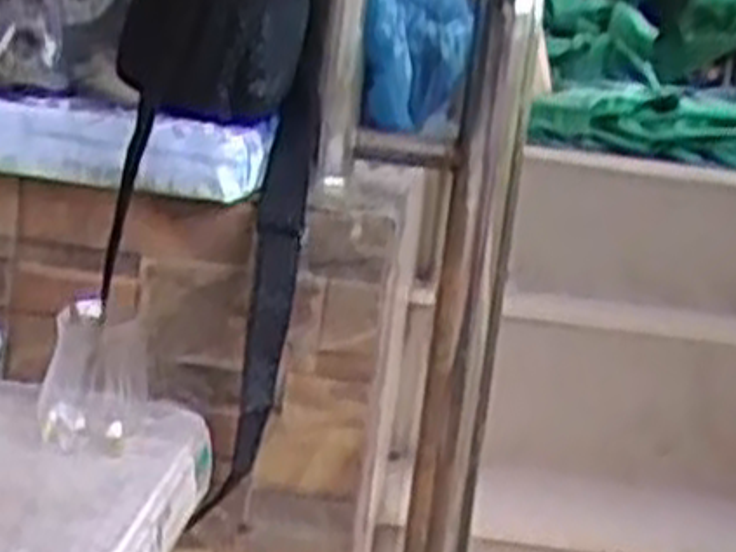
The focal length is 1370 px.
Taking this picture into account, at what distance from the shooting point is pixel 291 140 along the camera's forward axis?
3.225ft

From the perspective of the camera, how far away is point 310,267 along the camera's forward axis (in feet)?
3.094

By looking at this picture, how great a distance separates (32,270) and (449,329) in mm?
307

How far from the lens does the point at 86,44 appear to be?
0.954 metres

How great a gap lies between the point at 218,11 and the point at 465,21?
0.918 ft

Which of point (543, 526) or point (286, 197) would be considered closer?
point (286, 197)

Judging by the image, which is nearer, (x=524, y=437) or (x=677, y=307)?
(x=524, y=437)

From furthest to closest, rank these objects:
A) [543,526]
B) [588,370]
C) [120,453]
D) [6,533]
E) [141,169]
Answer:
[588,370]
[543,526]
[141,169]
[120,453]
[6,533]

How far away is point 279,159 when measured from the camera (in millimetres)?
972

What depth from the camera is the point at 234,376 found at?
3.203ft

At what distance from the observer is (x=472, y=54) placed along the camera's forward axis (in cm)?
107.9

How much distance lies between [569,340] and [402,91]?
33.33 inches

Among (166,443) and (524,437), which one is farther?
(524,437)

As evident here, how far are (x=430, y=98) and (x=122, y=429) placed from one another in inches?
15.71

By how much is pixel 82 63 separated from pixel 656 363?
1118 mm

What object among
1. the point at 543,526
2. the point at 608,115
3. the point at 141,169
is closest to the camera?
the point at 141,169

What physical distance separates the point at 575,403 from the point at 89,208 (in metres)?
0.929

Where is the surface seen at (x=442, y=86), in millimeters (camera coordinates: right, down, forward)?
(59, -148, 1072)

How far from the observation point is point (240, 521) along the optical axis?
99.0 cm

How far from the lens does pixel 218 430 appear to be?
0.949 meters

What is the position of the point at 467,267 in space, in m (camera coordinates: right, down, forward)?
(0.075, -0.007, 1.032)

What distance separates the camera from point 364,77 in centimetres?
100.7

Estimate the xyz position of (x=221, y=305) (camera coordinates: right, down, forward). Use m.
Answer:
(-0.102, 0.021, 0.959)
